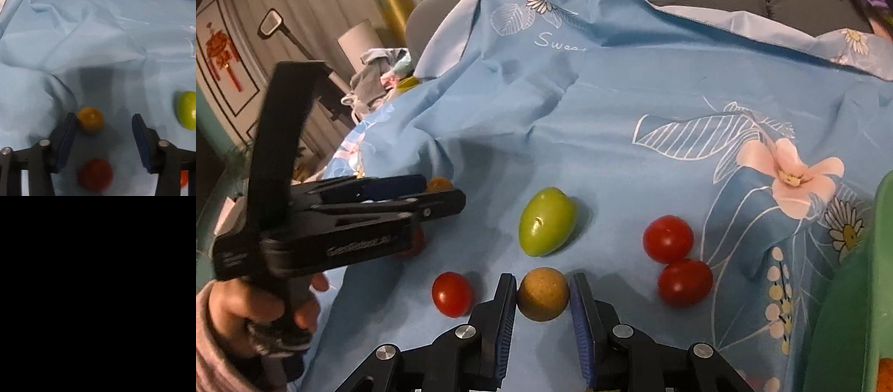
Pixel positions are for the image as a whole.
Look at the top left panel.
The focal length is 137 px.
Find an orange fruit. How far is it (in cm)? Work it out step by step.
Location: (90, 119)
Opposite edges: (85, 107), (97, 131)
Size in the image = sqrt((97 - 85)^2 + (131 - 107)^2) = 27 px
Actual size: about 2.6 cm
Distance from the camera = focal length * actual size / size in the image = 137 * 2.6 / 27 = 13.2 cm
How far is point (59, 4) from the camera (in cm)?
25.6
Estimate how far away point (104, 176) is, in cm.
9.1
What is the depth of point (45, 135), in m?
0.096
